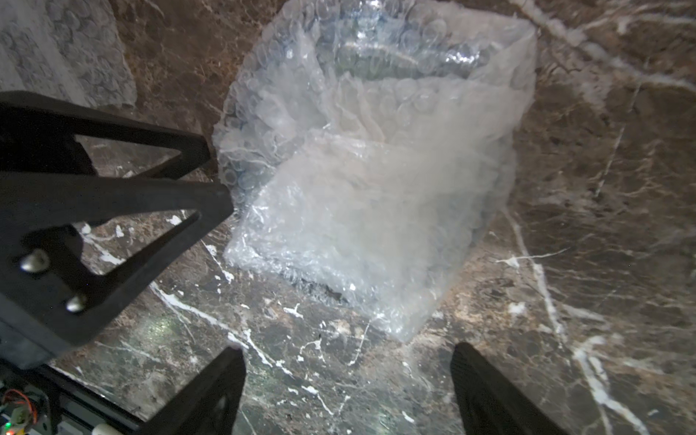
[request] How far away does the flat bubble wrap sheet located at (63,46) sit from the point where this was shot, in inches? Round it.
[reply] around 7 in
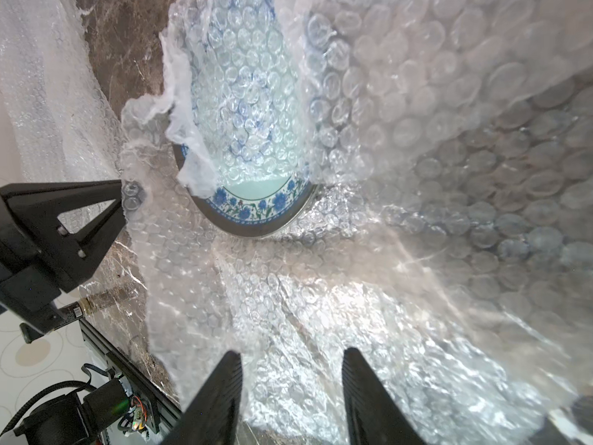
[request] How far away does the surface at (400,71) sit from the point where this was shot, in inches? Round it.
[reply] around 4 in
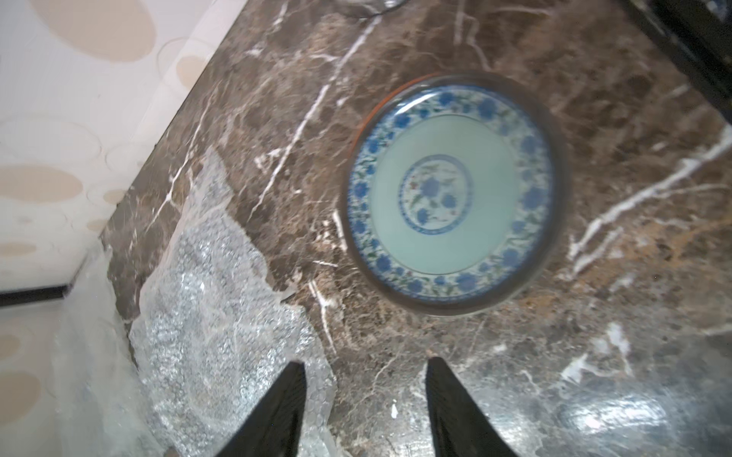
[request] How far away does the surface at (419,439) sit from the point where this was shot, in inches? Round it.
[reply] around 8 in
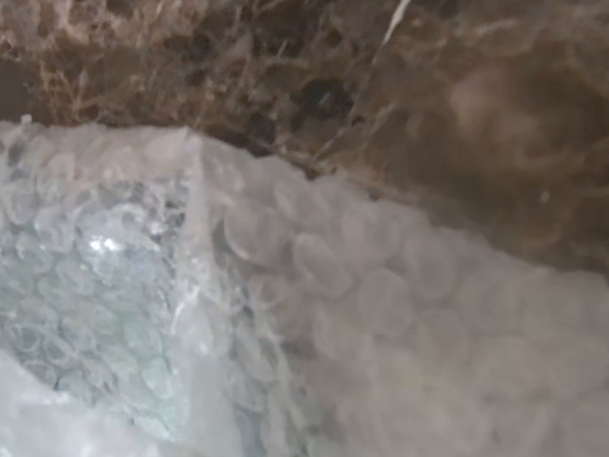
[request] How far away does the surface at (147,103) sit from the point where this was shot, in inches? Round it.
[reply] around 5 in
